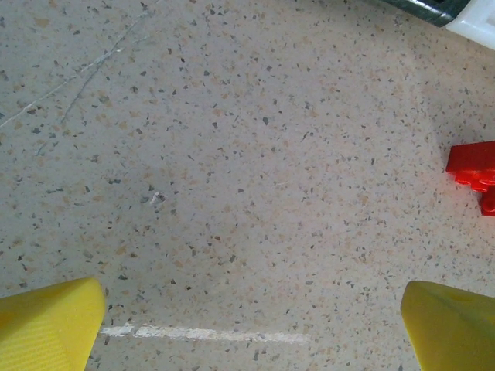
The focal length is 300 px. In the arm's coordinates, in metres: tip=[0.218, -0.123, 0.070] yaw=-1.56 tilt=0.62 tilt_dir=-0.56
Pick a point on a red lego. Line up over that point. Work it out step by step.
Red lego: at (472, 161)
Where the gripper would land: (208, 257)
Gap right in the image ≈ 0.164 m
Gap up in the image ≈ 0.053 m
Image right, in the arm's axes = (cos(yaw), sin(yaw)) = (cos(-1.56), sin(-1.56)) = (0.011, -1.000)
Image up, in the arm's axes = (-sin(yaw), cos(yaw)) = (1.000, 0.011)
Move = gap right × image right + gap up × image up = 0.164 × (0.011, -1.000) + 0.053 × (1.000, 0.011) = (0.055, -0.163) m
Target = tip + move = (0.218, -0.123) + (0.055, -0.163) = (0.273, -0.286) m
Distance to move = √(0.055² + (-0.163)²) = 0.172 m
Lined up to begin with (within 0.02 m)? 0.172 ≥ 0.02, so no
